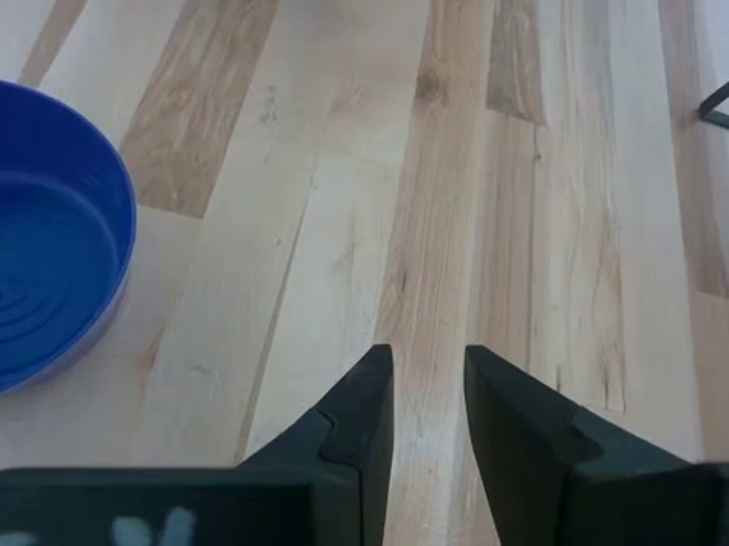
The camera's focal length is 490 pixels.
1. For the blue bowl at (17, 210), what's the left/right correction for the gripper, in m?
0.161m to the left
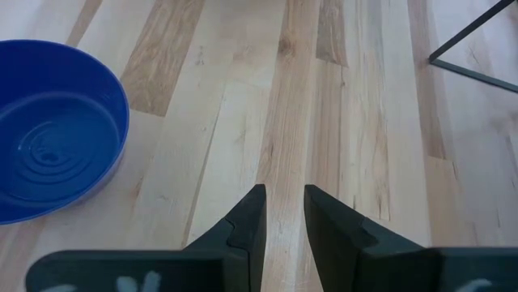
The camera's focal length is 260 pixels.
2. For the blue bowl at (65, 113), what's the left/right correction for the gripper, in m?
0.161m to the left
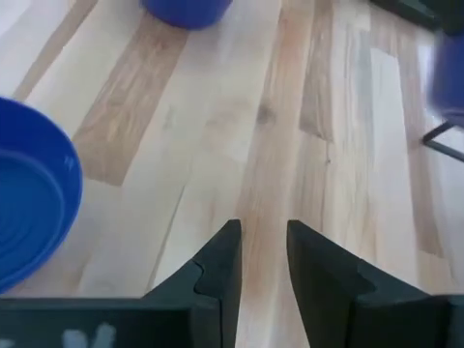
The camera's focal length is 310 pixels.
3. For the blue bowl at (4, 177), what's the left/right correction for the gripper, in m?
0.159m to the left
